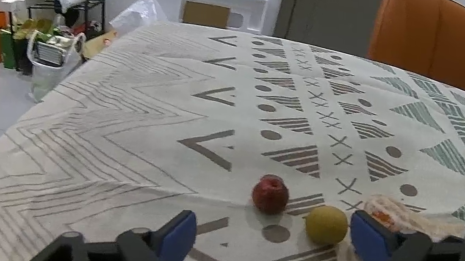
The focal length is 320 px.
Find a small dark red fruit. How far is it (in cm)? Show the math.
Position in the image: (269, 193)
Edge pixels: (258, 210), (282, 181)
Size in pixels = sqrt((282 - 258)^2 + (210 - 181)^2) = 38 px
True size ≈ 2.5 cm
Depth = focal length * true size / size in pixels = 320 * 2.5 / 38 = 21.1 cm
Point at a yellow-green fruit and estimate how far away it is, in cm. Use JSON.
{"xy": [326, 221], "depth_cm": 19.3}
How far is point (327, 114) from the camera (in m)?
0.33
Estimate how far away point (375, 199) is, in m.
0.23
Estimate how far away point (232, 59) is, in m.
0.40
